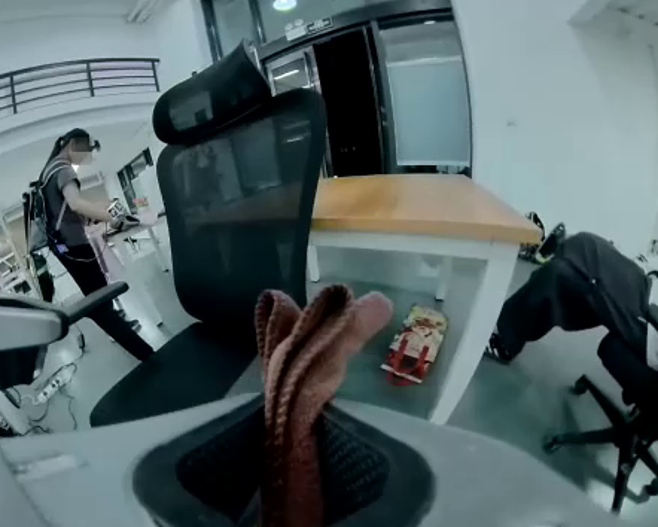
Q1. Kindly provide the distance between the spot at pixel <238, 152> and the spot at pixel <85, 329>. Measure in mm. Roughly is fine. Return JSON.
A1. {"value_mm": 2287}

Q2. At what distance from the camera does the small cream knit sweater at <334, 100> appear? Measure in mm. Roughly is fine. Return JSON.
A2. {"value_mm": null}

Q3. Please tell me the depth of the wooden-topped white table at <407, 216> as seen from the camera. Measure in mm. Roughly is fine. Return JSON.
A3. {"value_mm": 391}

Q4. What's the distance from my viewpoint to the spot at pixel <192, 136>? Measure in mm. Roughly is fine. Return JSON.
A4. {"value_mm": 452}

